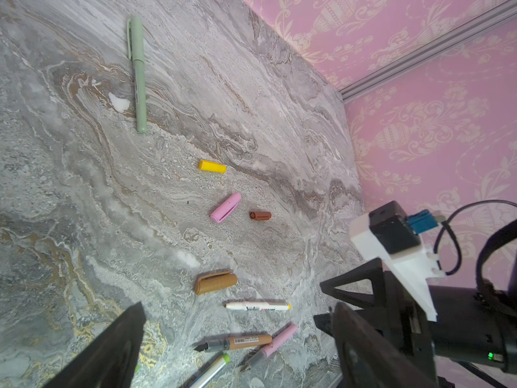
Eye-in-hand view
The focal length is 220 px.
Input: If someone meant to list the brown cap at pixel x=261, y=216 and the sage-green pen at pixel x=134, y=23 from right to left but mistakenly went left to right, which would they name first, the brown cap at pixel x=261, y=216 or the sage-green pen at pixel x=134, y=23? Format: JSON
Output: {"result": "the sage-green pen"}
Input: Tapping the sage-green pen at pixel x=134, y=23 on its left edge sends it which way, toward the centre or away from the centre of the image? Format: JSON
Output: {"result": "toward the centre"}
Input: Once the picture is rotated 180 degrees, which would have the smaller top-origin y pixel value, the sage-green pen at pixel x=134, y=23 or the pink cap at pixel x=222, y=212? Format: JSON
Output: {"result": "the pink cap"}
